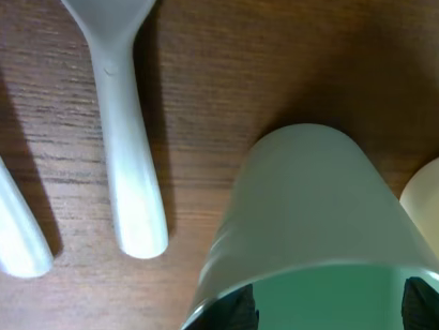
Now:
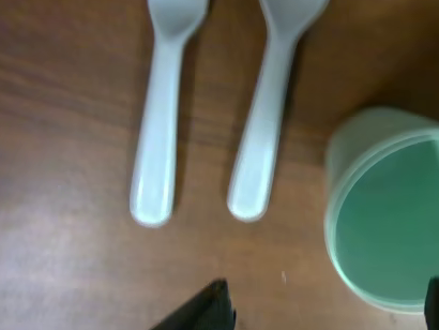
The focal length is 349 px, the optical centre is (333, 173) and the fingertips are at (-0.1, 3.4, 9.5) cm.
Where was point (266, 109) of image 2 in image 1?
[128, 148]
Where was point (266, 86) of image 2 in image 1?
[116, 117]
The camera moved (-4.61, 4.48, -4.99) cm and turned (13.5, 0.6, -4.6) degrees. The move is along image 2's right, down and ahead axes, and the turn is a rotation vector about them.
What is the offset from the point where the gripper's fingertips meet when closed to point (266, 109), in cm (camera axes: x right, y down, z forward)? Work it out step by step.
Match in image 1: (128, 148)
Lens distortion: small
Corrected for the turn = (128, 148) rotated by (-13.5, -0.6, 4.6) degrees = (121, 214)
Shift in x = 121 - 266 = -145 px
Pixels from centre = 121 - 333 = -212 px
Depth = (focal length × move right - pixels from centre × move ahead) / shift = (349 × (-4.61) - (-212) × (-4.99)) / (-145) = (-1608.89 - 1057.88) / (-145) = -2666.77 / (-145) = 18.4 cm
Right of the camera = (x - centre x) × depth / focal length = (266 - 333) × 18.4 / 349 = -3.5 cm
Down from the camera = (y - centre y) × depth / focal length = (109 - 173) × 18.4 / 349 = -3.4 cm
Offset = (right, down, depth) - fingertips = (-3.5, -3.4, 18.4) - (-0.1, 3.4, 9.5) = (-3.4, -6.8, 8.9) cm
Between the fingers? no
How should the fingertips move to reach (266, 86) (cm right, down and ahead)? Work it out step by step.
Match in image 1: (116, 117)
Lens distortion: small
Corrected for the turn = (116, 117) rotated by (-13.5, -0.6, 4.6) degrees = (116, 182)
Shift in x = 116 - 266 = -150 px
Pixels from centre = 116 - 333 = -217 px
Depth = (focal length × move right - pixels from centre × move ahead) / shift = (349 × (-4.61) - (-217) × (-4.99)) / (-150) = (-1608.89 - 1082.83) / (-150) = -2691.72 / (-150) = 17.9 cm
Right of the camera = (x - centre x) × depth / focal length = (266 - 333) × 17.9 / 349 = -3.4 cm
Down from the camera = (y - centre y) × depth / focal length = (86 - 173) × 17.9 / 349 = -4.5 cm
Offset = (right, down, depth) - fingertips = (-3.4, -4.5, 17.9) - (-0.1, 3.4, 9.5) = (-3.3, -7.9, 8.4) cm
Between the fingers? no
